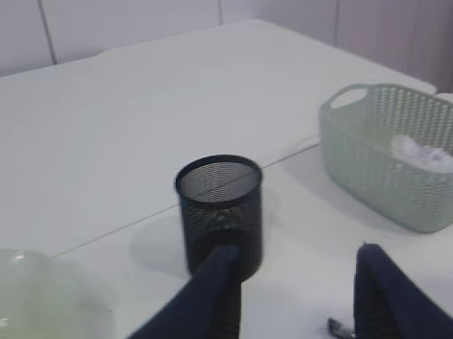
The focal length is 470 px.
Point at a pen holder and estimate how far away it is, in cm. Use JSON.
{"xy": [216, 186], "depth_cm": 48.7}
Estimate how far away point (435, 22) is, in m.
1.766
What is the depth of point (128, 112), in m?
0.780
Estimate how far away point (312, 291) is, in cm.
45.9
